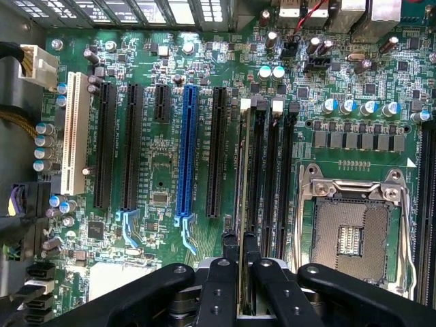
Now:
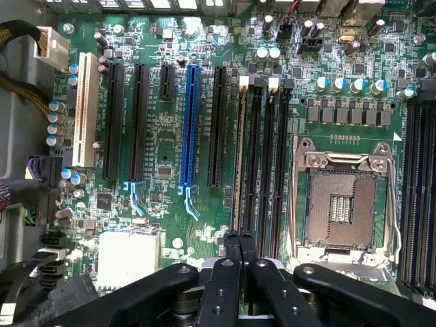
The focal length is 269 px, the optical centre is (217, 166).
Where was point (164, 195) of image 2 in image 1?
[160, 224]
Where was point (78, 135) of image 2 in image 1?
[67, 161]
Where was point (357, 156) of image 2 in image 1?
[367, 184]
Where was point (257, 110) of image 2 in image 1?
[259, 134]
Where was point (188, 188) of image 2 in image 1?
[185, 219]
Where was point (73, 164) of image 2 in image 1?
[62, 192]
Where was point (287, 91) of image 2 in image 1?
[292, 115]
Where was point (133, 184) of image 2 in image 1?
[125, 214]
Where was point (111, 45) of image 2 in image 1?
[102, 63]
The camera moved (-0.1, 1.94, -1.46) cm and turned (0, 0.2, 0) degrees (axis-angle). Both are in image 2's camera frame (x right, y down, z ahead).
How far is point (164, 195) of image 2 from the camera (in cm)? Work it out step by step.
Match in image 1: (160, 224)
Lens distortion: small
Without the rotation = (160, 224) rotated by (0, -0.2, 0) degrees = (159, 224)
Parallax in y = 224 - 195 = 29 px
Pixels from centre = 224 - 166 = 58 px
Depth = (focal length · move down - pixels from centre · move ahead) / parallax = (269 · 1.94 - 58 · (-1.46)) / 29 = (521.86 - (-84.68)) / 29 = 606.54 / 29 = 20.9 cm
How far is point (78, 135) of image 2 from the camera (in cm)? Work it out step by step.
Match in image 1: (67, 161)
Lens distortion: small
Without the rotation = (67, 161) rotated by (0, -0.2, 0) degrees = (66, 161)
Parallax in y = 161 - 135 = 26 px
Pixels from centre = 161 - 166 = -5 px
Depth = (focal length · move down - pixels from centre · move ahead) / parallax = (269 · 1.94 - (-5) · (-1.46)) / 26 = (521.86 - 7.3) / 26 = 514.56 / 26 = 19.8 cm
